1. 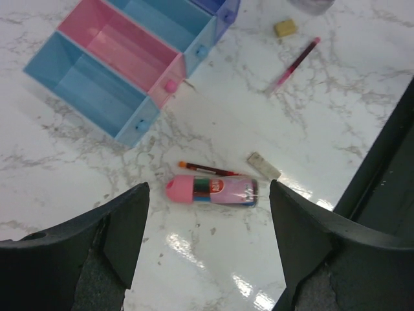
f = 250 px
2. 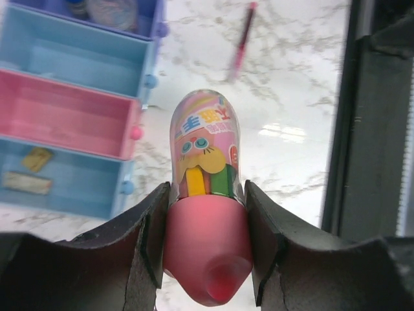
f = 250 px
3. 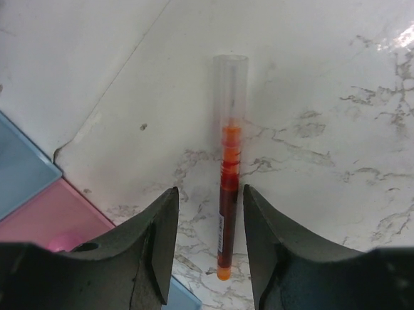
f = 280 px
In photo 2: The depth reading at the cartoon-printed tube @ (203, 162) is 13.2 centimeters.
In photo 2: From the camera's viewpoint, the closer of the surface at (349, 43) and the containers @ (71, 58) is the containers @ (71, 58).
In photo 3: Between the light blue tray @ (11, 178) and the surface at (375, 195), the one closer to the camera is the surface at (375, 195).
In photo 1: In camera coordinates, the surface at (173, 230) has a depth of 38.7 centimeters.
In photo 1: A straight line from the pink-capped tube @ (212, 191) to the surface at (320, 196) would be 18.0 centimeters long.
